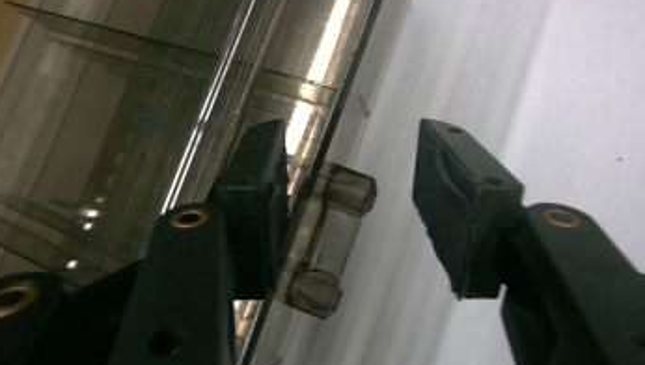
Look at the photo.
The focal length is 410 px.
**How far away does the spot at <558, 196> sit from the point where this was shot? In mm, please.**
166

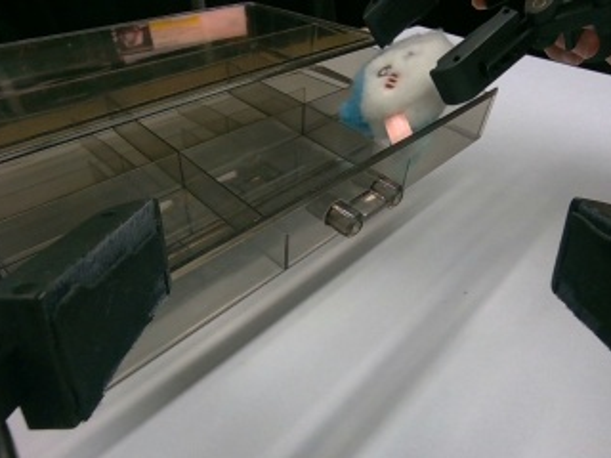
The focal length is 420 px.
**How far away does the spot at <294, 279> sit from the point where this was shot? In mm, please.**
240

